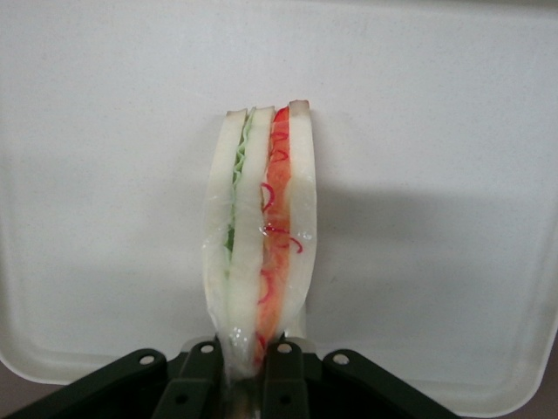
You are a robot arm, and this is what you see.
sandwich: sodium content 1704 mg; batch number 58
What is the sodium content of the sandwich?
The sandwich's sodium content is 1704 mg.
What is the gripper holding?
the clear wrapping of a sandwich
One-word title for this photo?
Sandwich
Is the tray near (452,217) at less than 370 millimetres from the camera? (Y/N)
Y.
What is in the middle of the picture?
a wrapped sandwich
